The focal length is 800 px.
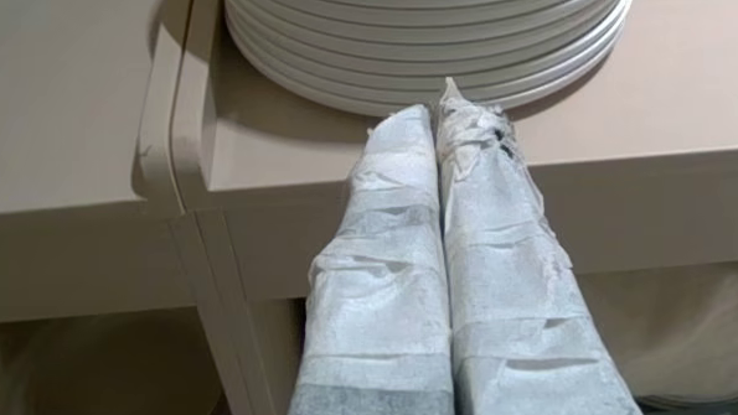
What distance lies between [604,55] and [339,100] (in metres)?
0.14

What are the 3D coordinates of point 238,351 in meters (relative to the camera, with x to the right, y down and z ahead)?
(-0.074, 0.082, 0.456)

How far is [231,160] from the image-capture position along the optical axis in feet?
1.20

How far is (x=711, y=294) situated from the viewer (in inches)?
23.55

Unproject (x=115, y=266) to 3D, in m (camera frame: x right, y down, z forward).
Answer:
(-0.123, 0.029, 0.388)

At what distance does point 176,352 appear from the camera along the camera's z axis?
737 mm

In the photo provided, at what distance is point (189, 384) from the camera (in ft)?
2.35

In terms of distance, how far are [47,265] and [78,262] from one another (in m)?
0.01

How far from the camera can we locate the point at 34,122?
15.28 inches

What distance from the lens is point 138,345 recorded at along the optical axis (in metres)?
0.75

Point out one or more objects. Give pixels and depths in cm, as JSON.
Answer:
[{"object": "tan dish", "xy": [124, 394], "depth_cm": 72.1}]

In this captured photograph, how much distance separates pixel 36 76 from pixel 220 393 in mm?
360

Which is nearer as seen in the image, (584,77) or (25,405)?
(584,77)

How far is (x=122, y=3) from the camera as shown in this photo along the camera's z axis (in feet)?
1.51

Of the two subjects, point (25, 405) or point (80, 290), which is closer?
point (80, 290)

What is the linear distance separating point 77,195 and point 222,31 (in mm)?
122

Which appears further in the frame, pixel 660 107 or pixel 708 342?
pixel 708 342

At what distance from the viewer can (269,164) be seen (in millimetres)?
362
